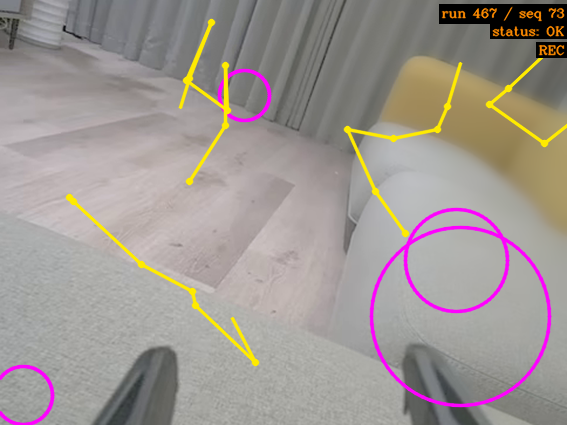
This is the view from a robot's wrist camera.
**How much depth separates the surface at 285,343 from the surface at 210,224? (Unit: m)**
1.24 metres.

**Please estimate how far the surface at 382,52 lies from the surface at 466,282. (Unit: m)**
Looks like 3.03 metres.

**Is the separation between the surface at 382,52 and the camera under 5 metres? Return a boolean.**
true

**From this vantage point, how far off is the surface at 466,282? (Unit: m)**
Looks like 0.75 metres.

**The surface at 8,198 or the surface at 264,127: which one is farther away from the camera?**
The surface at 264,127 is more distant.

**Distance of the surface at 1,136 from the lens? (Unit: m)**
About 1.68 metres.

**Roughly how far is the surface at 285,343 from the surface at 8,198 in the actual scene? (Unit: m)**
I get 1.12 metres.

